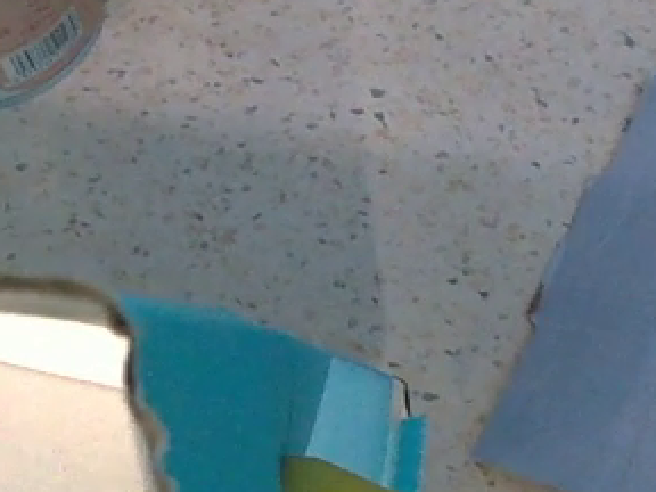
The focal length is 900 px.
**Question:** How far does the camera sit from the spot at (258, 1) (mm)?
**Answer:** ~293 mm.

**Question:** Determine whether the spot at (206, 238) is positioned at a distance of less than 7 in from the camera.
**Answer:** Nope.

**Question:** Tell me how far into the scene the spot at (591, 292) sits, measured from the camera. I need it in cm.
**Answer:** ~22.4 cm.

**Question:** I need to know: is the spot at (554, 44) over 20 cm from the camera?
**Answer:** Yep.

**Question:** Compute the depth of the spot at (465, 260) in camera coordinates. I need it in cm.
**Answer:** ~23.9 cm.

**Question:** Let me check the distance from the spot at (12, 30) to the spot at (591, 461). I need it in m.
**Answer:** ~0.192 m.

